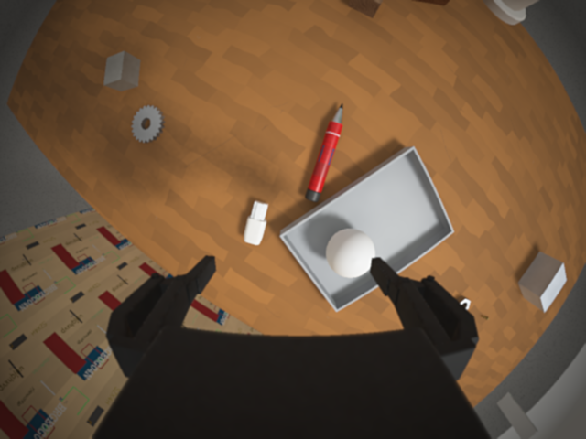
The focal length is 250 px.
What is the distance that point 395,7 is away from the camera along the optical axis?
17.7 cm

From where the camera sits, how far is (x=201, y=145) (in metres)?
0.213

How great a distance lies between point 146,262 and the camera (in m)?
0.697

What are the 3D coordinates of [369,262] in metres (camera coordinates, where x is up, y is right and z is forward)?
(-0.036, 0.063, 0.193)

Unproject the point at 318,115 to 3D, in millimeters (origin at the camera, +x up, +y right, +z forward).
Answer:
(93, 23, 207)

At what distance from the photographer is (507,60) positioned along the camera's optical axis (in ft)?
0.591

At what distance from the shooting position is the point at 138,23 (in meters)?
0.179

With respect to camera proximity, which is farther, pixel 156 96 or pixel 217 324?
pixel 217 324

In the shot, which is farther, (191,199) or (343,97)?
(191,199)

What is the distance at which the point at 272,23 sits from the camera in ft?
0.608

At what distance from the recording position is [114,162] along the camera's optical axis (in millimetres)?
216

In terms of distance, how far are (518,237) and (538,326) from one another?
0.255 metres

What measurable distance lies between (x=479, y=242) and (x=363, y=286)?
15.5 centimetres

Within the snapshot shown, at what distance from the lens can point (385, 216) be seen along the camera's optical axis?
0.223m

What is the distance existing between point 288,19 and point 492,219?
0.312m

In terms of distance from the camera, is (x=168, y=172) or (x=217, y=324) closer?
(x=168, y=172)

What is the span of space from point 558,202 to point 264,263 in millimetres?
444
